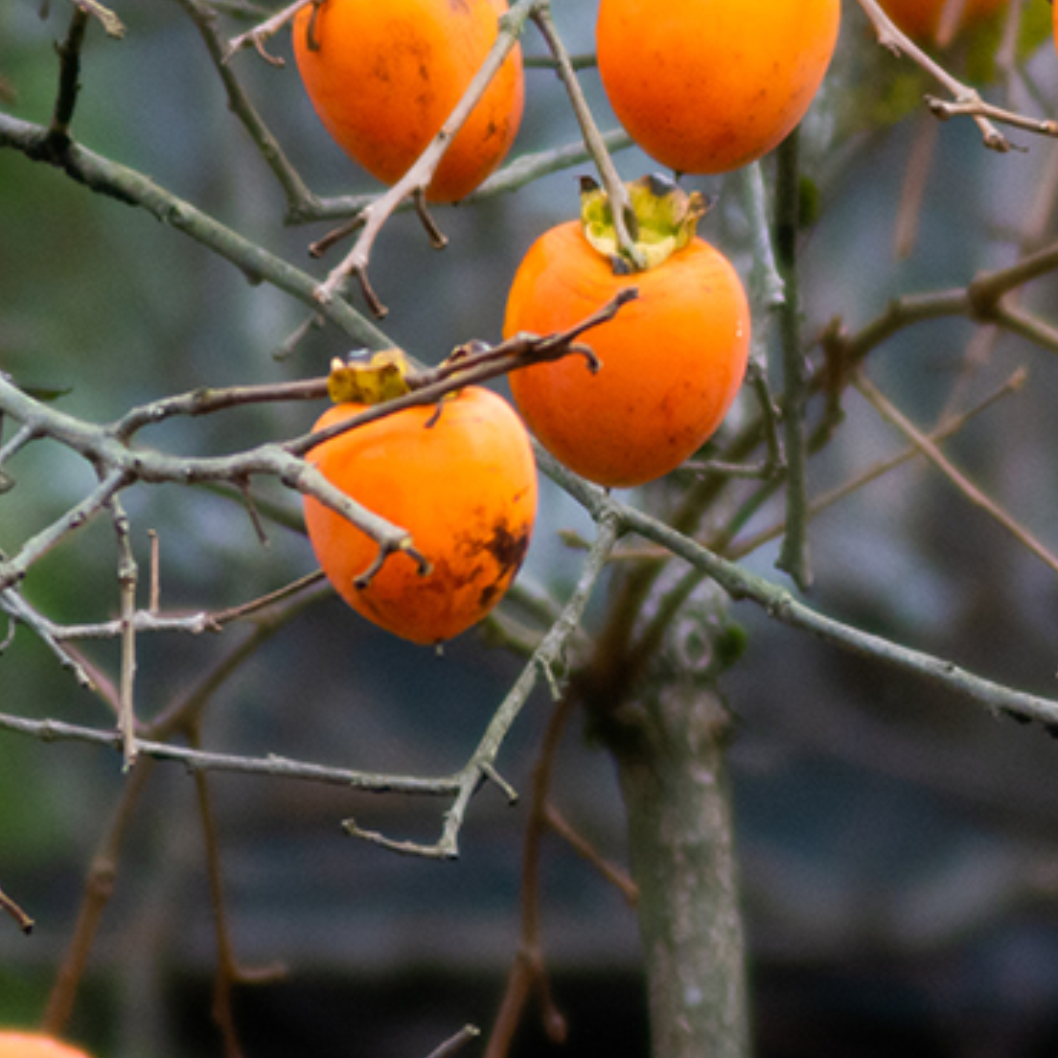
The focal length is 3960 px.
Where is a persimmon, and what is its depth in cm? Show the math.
Position in the image: (639, 343)
Endpoints: (616, 487), (642, 185)
Apparent size = sqrt((642 - 616)^2 + (487 - 185)^2) = 303 px
True size ≈ 6.7 cm
Depth = focal length * true size / apparent size = 3960 * 6.7 / 303 = 87.6 cm
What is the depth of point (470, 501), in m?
0.871
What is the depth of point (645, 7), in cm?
87.7
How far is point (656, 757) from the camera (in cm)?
115.3
